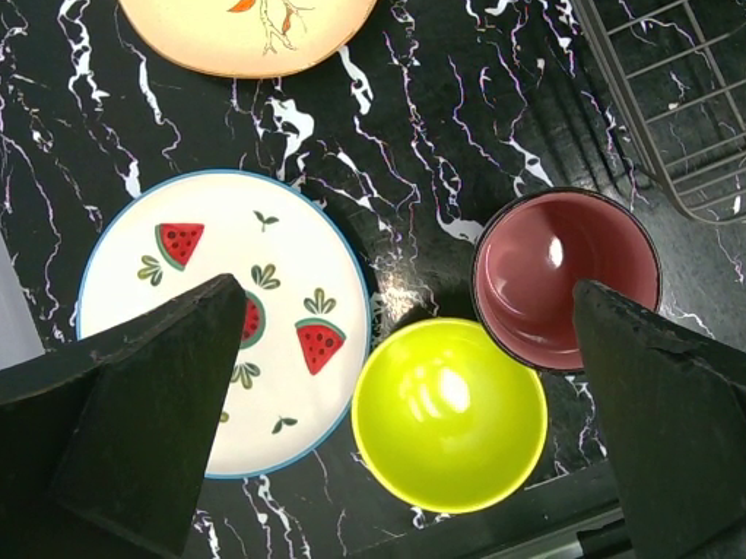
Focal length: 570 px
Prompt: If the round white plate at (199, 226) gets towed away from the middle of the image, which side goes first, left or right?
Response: Left

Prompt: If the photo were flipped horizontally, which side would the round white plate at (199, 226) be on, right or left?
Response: Right

